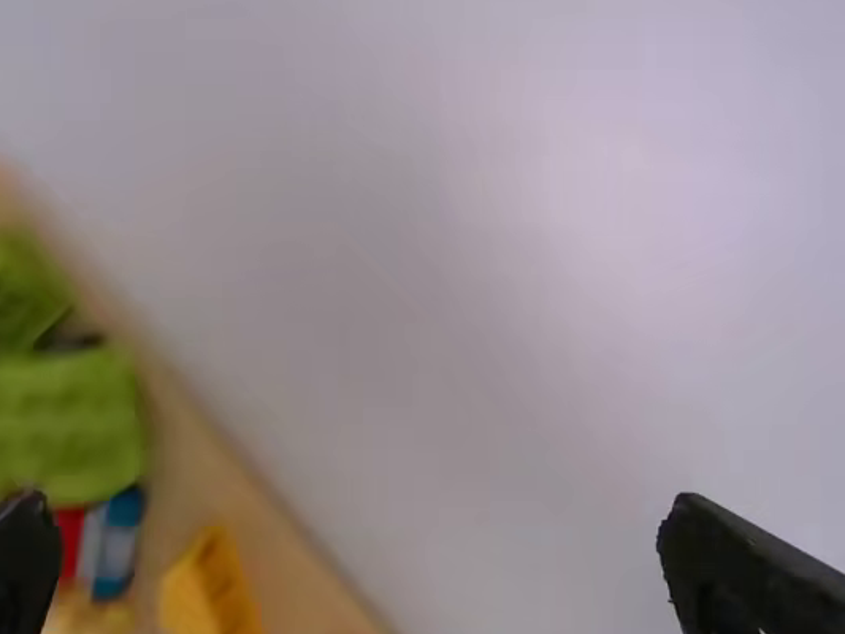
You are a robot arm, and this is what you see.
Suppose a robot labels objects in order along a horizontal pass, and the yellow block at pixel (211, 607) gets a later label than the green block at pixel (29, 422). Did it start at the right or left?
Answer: Left
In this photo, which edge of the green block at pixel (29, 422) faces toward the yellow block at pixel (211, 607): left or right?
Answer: Right
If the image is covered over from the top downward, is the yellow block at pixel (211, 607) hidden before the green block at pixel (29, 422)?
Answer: No
